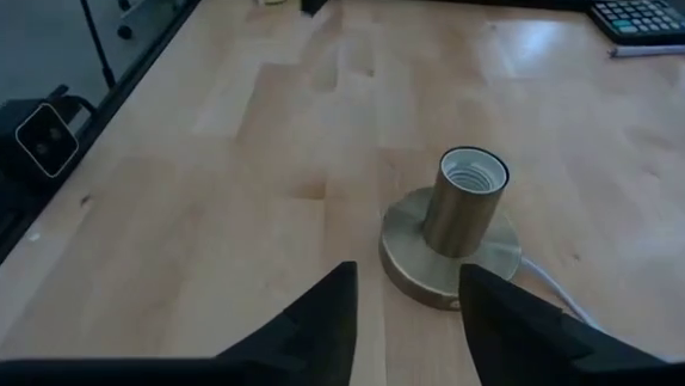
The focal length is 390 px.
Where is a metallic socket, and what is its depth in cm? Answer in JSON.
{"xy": [473, 172], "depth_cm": 22.5}
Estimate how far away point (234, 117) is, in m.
0.37
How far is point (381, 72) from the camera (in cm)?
44.7
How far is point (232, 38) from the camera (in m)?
0.48
